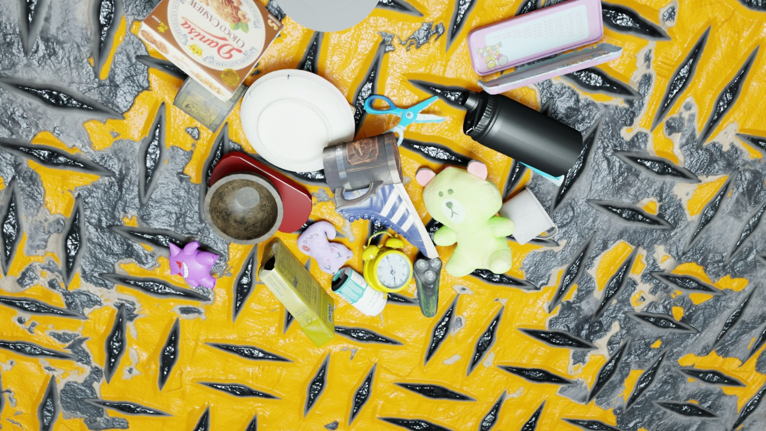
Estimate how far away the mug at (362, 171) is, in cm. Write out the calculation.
Opposite edges: (325, 177), (399, 156)
Actual size ≈ 11.7 cm
Size in the image = √((399 − 325)² + (177 − 156)²) = 77 px
Focal length ≈ 550 px
Distance from the camera = focal length × actual size ÷ size in the image = 550 × 11.7 ÷ 77 = 83.6 cm
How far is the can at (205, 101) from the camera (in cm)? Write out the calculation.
Opposite edges: (243, 83), (211, 130)
Actual size ≈ 8.6 cm
Size in the image = √((243 − 211)² + (130 − 83)²) = 57 px
Distance from the camera = focal length × actual size ÷ size in the image = 550 × 8.6 ÷ 57 = 83.0 cm
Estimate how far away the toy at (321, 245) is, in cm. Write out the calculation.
Opposite edges: (307, 228), (343, 265)
Actual size ≈ 9.2 cm
Size in the image = √((343 − 307)² + (265 − 228)²) = 52 px
Distance from the camera = focal length × actual size ÷ size in the image = 550 × 9.2 ÷ 52 = 97.3 cm
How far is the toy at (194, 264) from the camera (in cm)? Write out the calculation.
Opposite edges: (168, 258), (218, 258)
Actual size ≈ 8.7 cm
Size in the image = 218 − 168 = 50 px
Distance from the camera = focal length × actual size ÷ size in the image = 550 × 8.7 ÷ 50 = 95.7 cm
